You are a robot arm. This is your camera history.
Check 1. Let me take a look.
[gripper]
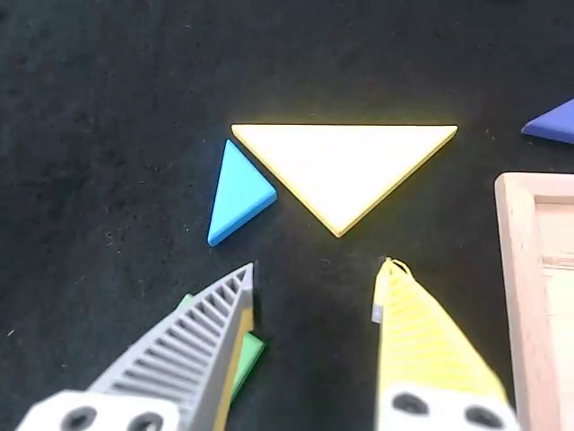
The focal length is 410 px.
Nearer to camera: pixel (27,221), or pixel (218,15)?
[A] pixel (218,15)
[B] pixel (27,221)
B
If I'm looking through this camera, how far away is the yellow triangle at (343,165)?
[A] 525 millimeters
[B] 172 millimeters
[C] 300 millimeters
B
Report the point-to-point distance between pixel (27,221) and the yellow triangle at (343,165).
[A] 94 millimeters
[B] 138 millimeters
B
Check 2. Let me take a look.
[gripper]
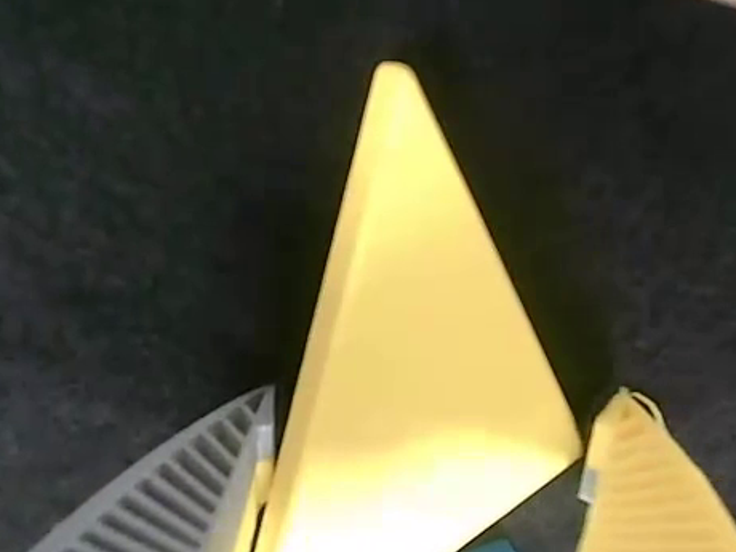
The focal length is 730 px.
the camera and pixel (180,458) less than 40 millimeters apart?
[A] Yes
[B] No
B
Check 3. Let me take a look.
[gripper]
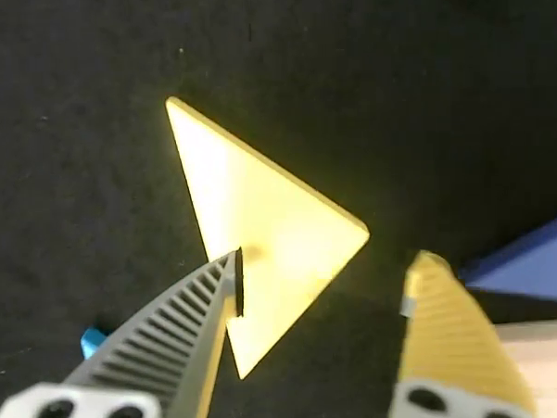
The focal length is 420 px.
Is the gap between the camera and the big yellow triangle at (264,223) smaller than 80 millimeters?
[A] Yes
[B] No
B
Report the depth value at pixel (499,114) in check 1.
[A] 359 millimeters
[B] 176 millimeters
B
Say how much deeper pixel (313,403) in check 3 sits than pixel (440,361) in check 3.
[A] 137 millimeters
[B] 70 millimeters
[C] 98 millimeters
B
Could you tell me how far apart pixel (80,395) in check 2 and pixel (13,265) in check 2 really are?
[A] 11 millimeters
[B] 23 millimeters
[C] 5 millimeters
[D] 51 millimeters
B
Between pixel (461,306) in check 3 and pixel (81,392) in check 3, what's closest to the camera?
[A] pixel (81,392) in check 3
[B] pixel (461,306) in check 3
A
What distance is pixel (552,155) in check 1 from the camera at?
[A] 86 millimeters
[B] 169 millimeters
B
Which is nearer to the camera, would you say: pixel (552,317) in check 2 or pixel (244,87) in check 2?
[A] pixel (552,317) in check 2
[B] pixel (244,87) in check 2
B
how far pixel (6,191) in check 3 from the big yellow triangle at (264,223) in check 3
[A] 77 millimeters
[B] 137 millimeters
A
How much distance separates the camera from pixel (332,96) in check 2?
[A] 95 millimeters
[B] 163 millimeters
A
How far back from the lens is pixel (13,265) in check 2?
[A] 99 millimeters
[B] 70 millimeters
A
